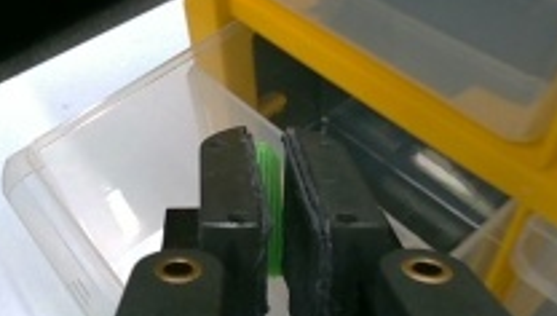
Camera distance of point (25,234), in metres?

0.285 metres

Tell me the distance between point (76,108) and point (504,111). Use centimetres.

26.7 centimetres

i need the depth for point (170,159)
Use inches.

9.0 inches

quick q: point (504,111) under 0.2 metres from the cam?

yes

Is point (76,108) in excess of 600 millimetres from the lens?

no

